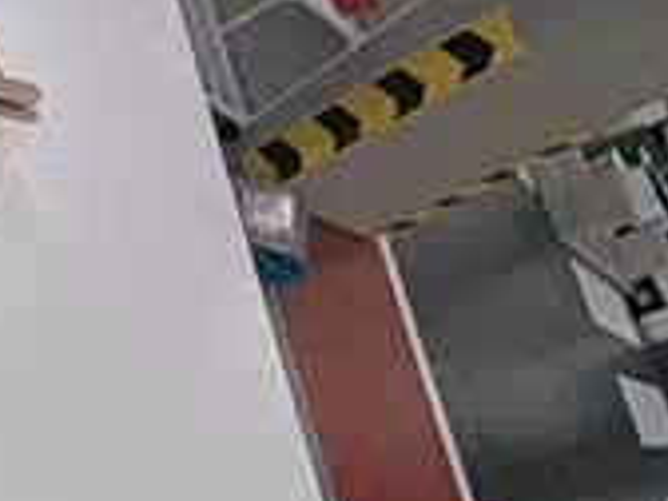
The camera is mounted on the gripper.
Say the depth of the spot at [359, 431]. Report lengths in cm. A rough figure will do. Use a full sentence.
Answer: The distance from the camera to the spot at [359, 431] is 248 centimeters.
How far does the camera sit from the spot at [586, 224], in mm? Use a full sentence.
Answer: The spot at [586, 224] appears at a camera distance of 6794 millimeters.
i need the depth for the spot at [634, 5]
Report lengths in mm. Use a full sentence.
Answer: From where the picture was taken, the spot at [634, 5] is about 2160 millimeters away.
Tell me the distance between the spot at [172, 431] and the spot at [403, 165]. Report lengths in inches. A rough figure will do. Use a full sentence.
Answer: distance from the spot at [172, 431] to the spot at [403, 165] is roughly 88 inches
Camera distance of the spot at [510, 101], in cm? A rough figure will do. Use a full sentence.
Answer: The distance from the camera to the spot at [510, 101] is 240 centimeters.
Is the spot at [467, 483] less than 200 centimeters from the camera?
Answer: No
